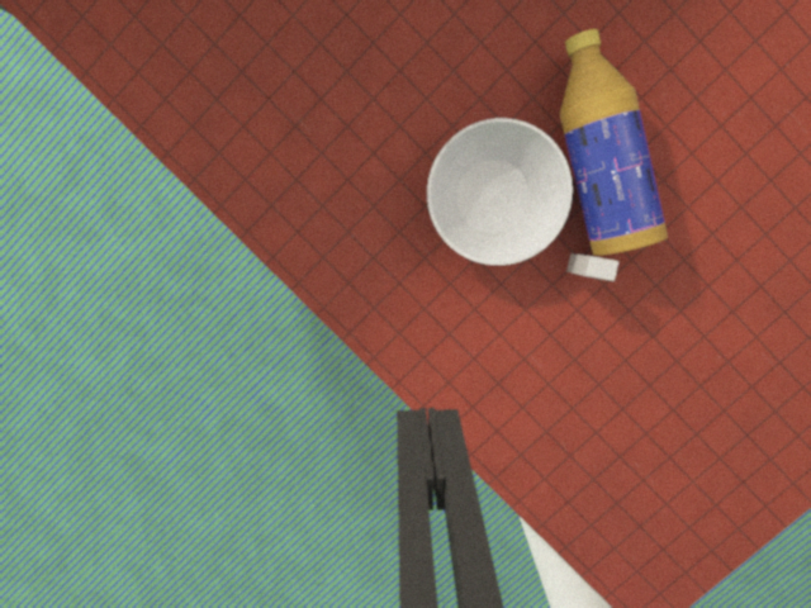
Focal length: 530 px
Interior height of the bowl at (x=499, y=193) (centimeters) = 4.8 centimetres
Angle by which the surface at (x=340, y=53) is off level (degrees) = 0 deg
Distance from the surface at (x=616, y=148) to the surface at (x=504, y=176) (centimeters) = 11.3 centimetres
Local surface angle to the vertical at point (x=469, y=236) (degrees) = 38 deg
